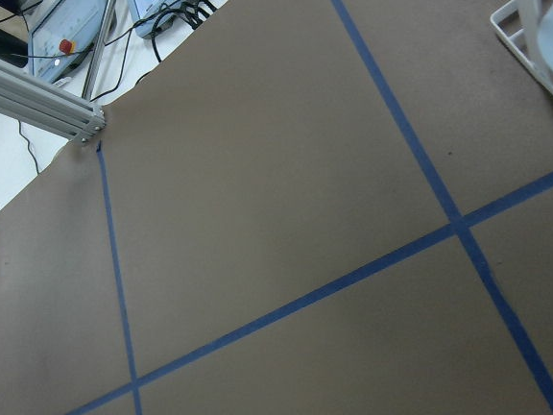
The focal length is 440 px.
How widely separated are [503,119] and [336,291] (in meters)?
0.194

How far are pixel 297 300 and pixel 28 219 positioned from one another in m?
0.546

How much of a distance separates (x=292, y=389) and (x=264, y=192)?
0.191 metres

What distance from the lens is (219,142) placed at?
0.520 meters

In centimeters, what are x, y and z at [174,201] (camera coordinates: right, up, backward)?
(-12.5, 0.8, -54.2)

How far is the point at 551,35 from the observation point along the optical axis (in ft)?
0.783

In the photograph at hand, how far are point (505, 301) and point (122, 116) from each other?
1.795 ft

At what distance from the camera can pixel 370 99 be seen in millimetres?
418

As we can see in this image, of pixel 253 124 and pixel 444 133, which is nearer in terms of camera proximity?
pixel 444 133

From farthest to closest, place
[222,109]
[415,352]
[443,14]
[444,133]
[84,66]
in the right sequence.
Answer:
1. [84,66]
2. [222,109]
3. [443,14]
4. [444,133]
5. [415,352]

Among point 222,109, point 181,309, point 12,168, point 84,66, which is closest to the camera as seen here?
point 181,309

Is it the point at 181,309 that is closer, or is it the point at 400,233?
the point at 400,233

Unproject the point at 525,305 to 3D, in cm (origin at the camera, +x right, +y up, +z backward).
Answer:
(17.2, -6.7, -31.2)

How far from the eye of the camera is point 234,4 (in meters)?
0.560

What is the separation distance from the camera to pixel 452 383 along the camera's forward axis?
0.326 metres

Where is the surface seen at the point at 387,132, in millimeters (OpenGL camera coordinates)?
(100, 68, -401)

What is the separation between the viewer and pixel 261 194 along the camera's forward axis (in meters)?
0.467

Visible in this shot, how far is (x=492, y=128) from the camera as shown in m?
0.351

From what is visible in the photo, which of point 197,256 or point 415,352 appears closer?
point 415,352

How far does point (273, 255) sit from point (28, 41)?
1024 mm

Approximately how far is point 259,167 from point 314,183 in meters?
0.073

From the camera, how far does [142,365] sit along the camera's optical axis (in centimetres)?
50.8

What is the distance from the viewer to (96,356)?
0.558 meters
